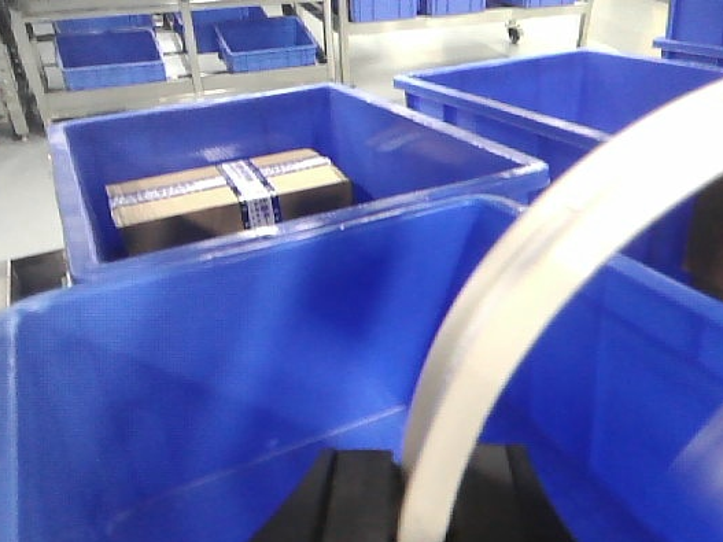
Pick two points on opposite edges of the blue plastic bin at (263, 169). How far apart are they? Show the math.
Real size ~ 35.0 cm
Edge pixels: (59, 204), (471, 135)
Apparent size = sqrt((471 - 59)**2 + (204 - 135)**2) = 418 px
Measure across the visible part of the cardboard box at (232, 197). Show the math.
Real size ~ 24.5 cm
Edge pixels: (114, 221), (343, 176)
Apparent size = sqrt((343 - 114)**2 + (221 - 176)**2) = 233 px
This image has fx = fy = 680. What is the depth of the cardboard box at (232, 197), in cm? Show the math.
Distance from the camera = focal length * real size / apparent size = 680 * 24.5 / 233 = 71.5 cm
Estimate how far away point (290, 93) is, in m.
0.856
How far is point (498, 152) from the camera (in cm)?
57.5
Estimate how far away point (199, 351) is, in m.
0.430
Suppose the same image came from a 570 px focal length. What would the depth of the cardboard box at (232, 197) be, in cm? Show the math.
Distance from the camera = focal length * real size / apparent size = 570 * 24.5 / 233 = 59.9 cm
